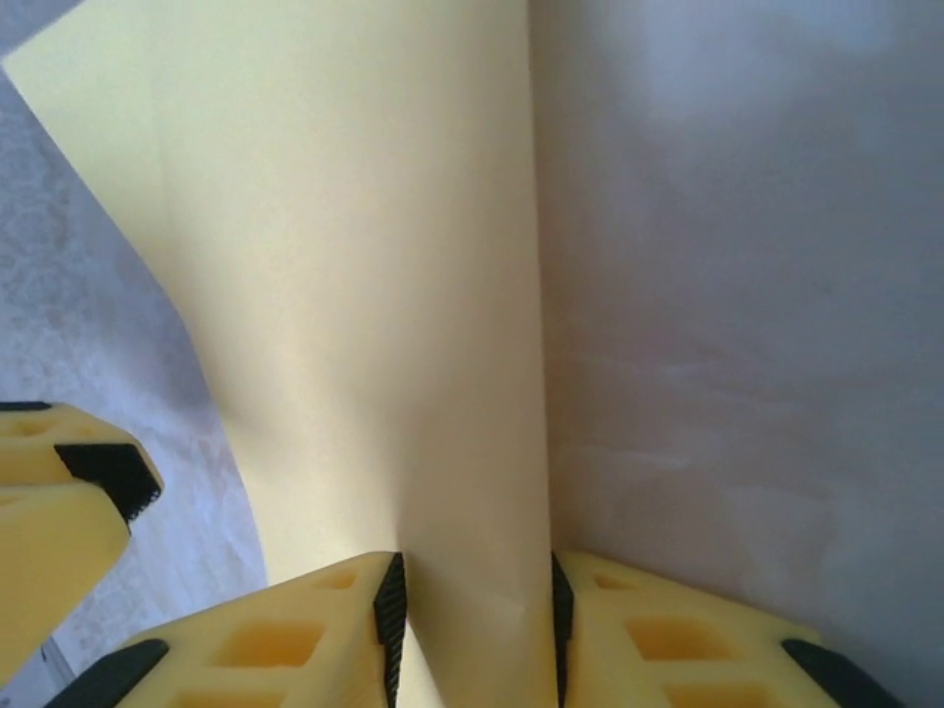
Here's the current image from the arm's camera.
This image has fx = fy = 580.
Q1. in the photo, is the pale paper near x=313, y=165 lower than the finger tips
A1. no

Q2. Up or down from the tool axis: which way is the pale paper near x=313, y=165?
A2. up

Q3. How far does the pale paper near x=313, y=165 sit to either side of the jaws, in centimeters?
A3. left 2.9 centimeters

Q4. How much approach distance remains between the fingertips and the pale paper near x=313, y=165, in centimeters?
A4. 4.2 centimeters

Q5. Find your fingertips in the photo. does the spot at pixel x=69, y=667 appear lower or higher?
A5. lower

